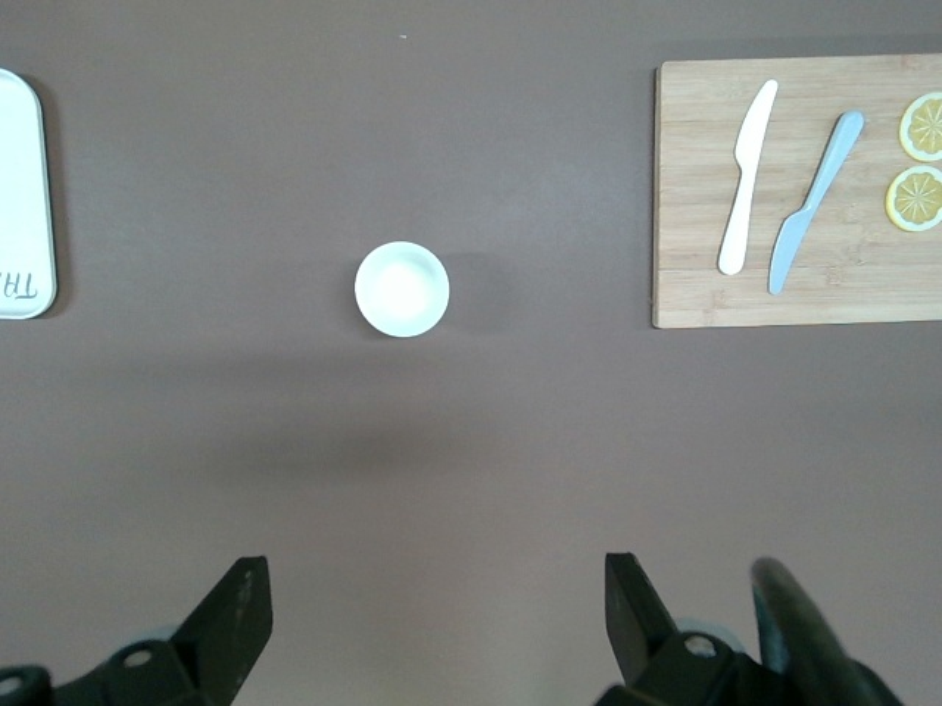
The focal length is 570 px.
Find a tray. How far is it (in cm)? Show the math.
Pixel: (25, 191)
Edges: (29, 84), (29, 318)
Size in the image = 318 - 84 = 234 px
Real size: about 21.0 cm
Depth = focal length * real size / size in the image = 570 * 21.0 / 234 = 51.2 cm
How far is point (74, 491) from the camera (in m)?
0.565
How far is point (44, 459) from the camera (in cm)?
55.9
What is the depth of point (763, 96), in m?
0.505
